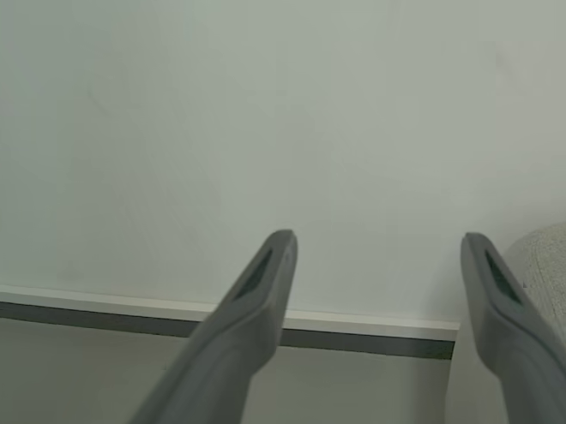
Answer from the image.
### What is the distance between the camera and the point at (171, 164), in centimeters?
52.1 cm

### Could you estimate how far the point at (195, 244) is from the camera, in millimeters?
579 mm

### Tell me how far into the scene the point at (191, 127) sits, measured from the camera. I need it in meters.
0.489 m

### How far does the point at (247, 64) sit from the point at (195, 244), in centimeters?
24.9 cm

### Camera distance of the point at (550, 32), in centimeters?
33.5 cm

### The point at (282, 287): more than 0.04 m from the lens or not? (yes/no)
yes

